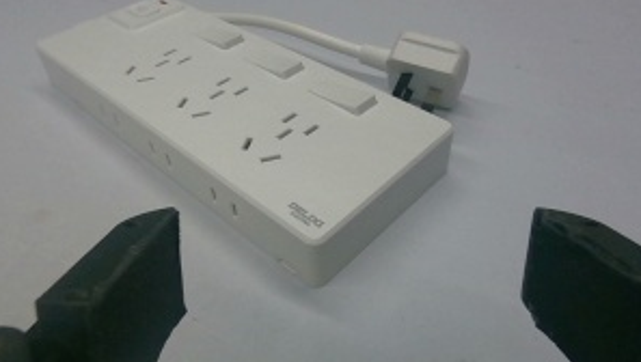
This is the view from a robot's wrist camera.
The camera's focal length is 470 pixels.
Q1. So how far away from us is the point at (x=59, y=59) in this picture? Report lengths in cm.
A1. 24.4 cm from the camera.

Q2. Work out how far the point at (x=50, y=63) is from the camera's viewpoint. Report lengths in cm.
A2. Looks like 25.2 cm.

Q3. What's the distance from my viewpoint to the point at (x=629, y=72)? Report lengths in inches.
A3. Estimated at 10.5 in.

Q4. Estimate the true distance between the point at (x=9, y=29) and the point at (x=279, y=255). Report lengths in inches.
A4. Roughly 11.3 in.

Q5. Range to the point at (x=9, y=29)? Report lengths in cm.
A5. 32.6 cm from the camera.

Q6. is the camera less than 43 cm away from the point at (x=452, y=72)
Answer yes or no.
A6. Yes

